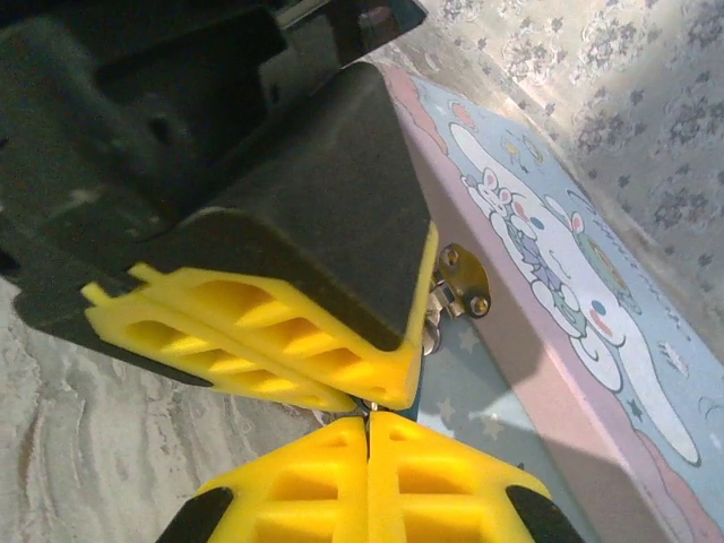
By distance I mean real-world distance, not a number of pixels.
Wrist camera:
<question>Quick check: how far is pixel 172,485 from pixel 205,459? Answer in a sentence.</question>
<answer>The distance of pixel 172,485 from pixel 205,459 is about 1.1 cm.</answer>
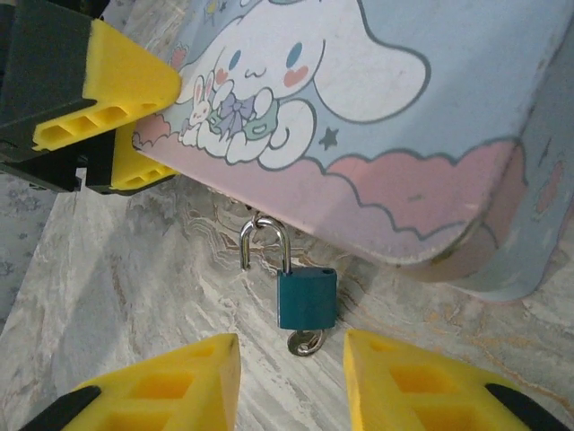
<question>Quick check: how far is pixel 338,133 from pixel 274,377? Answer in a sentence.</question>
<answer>The distance of pixel 338,133 from pixel 274,377 is about 12.9 cm.</answer>
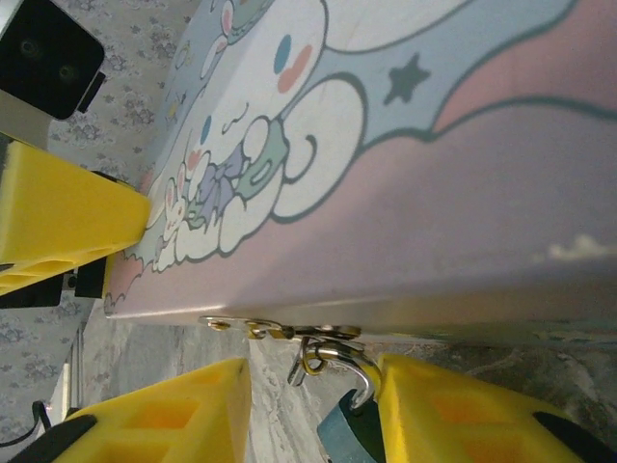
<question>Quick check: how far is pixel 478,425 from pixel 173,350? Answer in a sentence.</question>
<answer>The distance of pixel 478,425 from pixel 173,350 is about 24.8 cm.</answer>
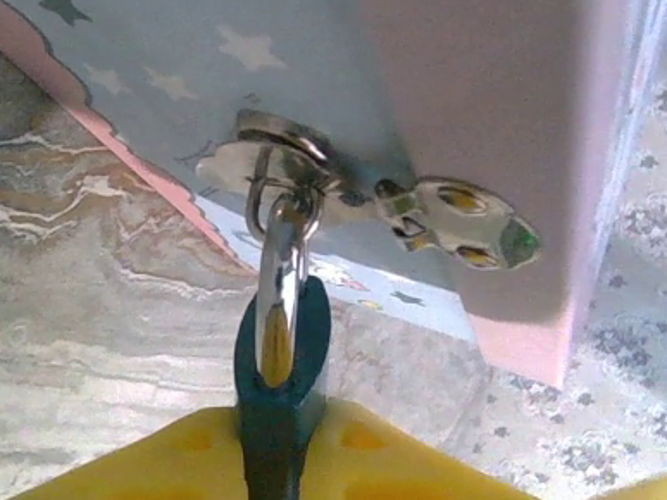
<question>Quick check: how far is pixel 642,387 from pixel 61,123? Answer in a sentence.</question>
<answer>The distance of pixel 642,387 from pixel 61,123 is about 62.6 cm.</answer>
